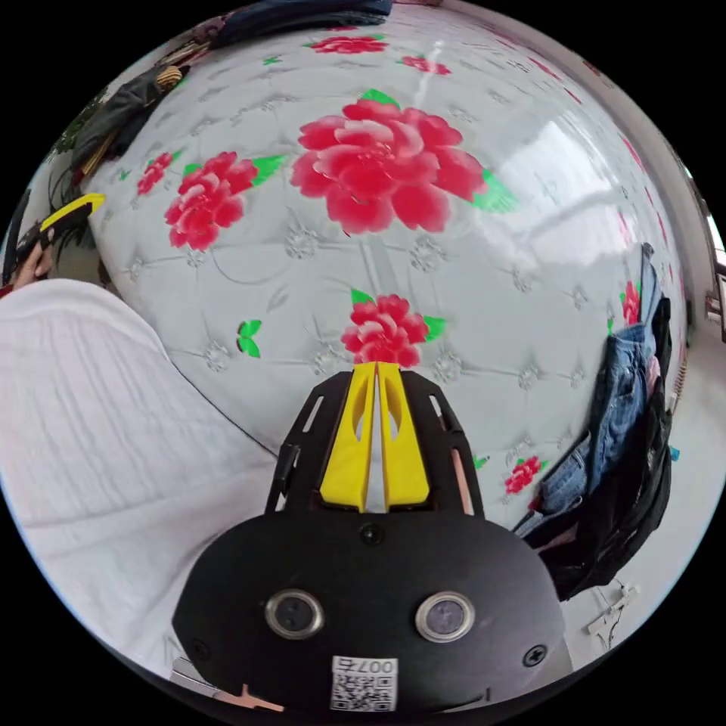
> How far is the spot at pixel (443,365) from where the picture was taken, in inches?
8.1 inches
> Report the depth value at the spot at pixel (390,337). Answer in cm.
19.8 centimetres
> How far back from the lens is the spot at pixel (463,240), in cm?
17.1 centimetres
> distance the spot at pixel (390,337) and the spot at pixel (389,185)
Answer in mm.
151 millimetres
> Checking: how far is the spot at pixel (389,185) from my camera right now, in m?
0.157 metres
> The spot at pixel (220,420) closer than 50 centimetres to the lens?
yes
